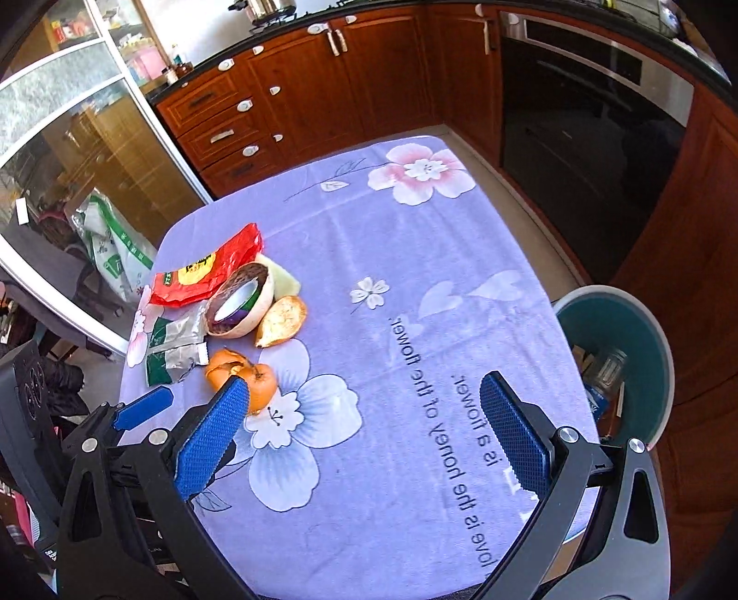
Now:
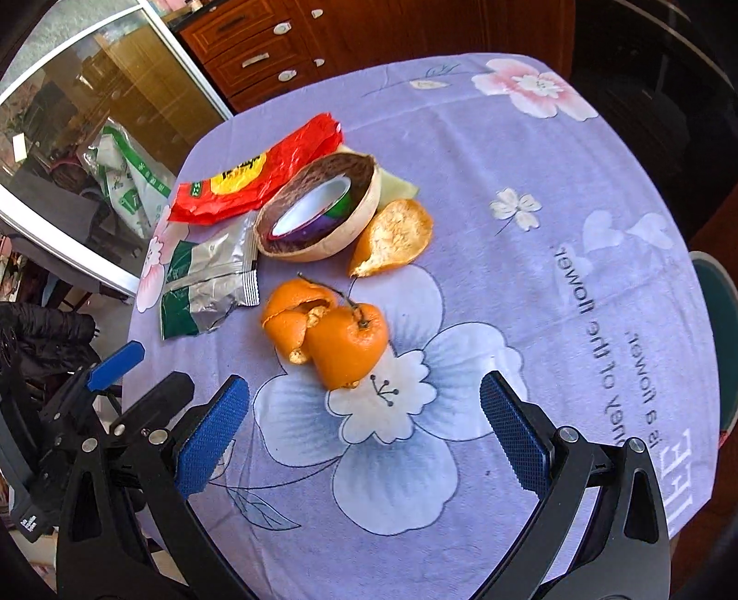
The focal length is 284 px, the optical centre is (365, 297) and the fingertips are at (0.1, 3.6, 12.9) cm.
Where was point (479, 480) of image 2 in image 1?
[333, 476]
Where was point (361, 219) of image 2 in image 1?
[257, 312]
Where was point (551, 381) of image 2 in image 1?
[379, 412]
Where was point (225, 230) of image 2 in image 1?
[187, 313]
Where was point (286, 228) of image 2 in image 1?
[221, 316]
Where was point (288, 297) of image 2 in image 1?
[219, 360]
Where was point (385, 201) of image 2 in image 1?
[279, 297]
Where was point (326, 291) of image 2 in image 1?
[239, 357]
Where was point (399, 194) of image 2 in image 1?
[288, 291]
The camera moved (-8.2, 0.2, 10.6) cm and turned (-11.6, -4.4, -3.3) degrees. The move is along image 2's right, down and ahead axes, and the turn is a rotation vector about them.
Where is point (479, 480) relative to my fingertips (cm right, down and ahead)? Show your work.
Match in image 1: (333, 476)
Lens distortion: too large to triangulate
Estimated depth ≈ 12.5 cm
Right of the camera ≈ 6.4 cm
Down from the camera ≈ 10.3 cm
Offset = (right, down, depth) − fingertips = (6.4, 10.3, 12.5) − (0.1, 3.6, 12.9) = (6.3, 6.7, -0.4) cm
Between the fingers? no
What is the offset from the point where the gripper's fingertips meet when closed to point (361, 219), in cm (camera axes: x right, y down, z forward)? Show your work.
Match in image 1: (257, 312)
Lens distortion: too large to triangulate
Estimated depth ≈ 16.2 cm
Right of the camera ≈ -0.2 cm
Down from the camera ≈ -4.6 cm
Offset = (right, down, depth) − fingertips = (-0.2, -4.6, 16.2) − (0.1, 3.6, 12.9) = (-0.3, -8.2, 3.3) cm
Between the fingers? no
